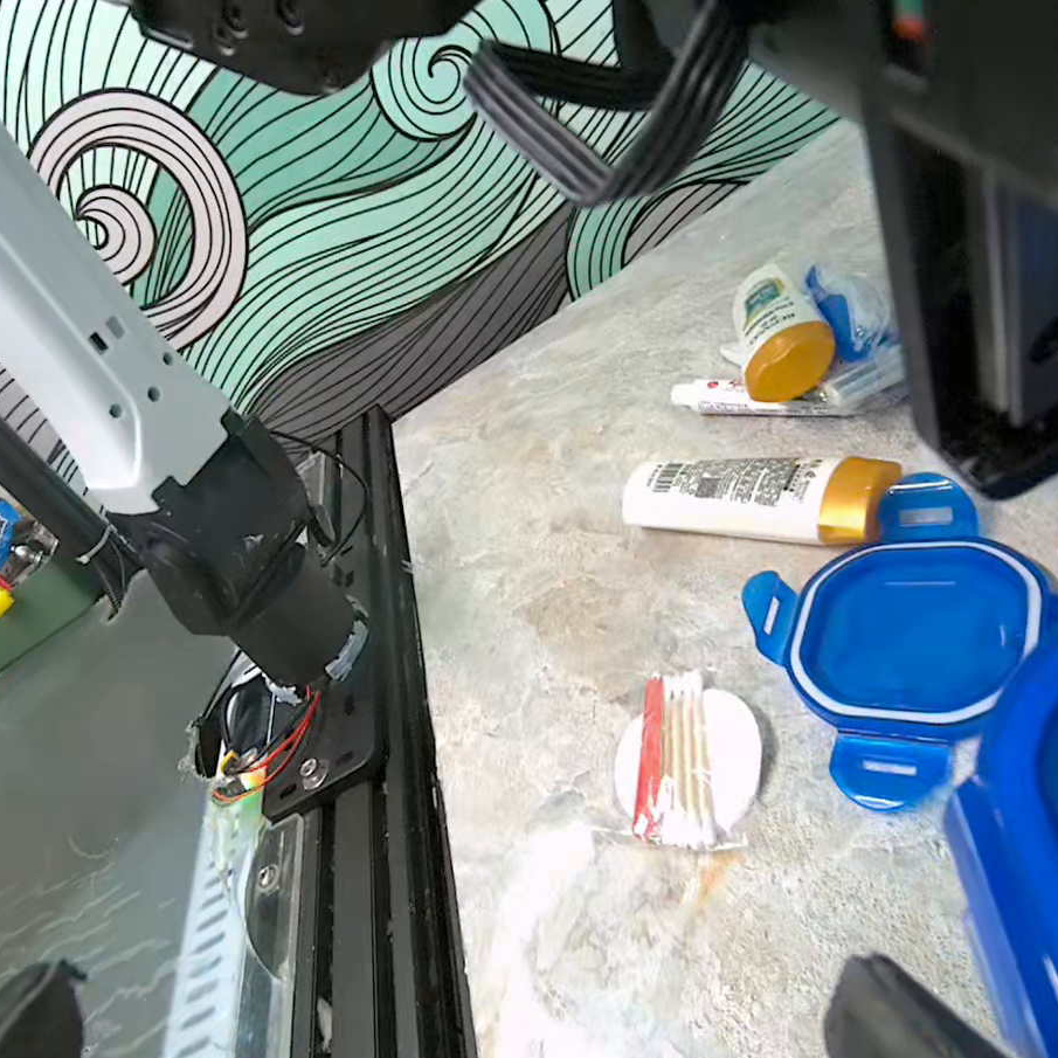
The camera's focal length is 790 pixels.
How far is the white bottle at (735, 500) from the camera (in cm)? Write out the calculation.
Actual size ~ 11.4 cm
Edge pixels: (622, 500), (880, 500)
Size in pixels = 880 - 622 = 258 px
Depth = focal length * actual size / size in pixels = 790 * 11.4 / 258 = 34.9 cm
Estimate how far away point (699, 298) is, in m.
0.546
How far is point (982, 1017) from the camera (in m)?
0.204
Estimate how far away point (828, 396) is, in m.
0.363
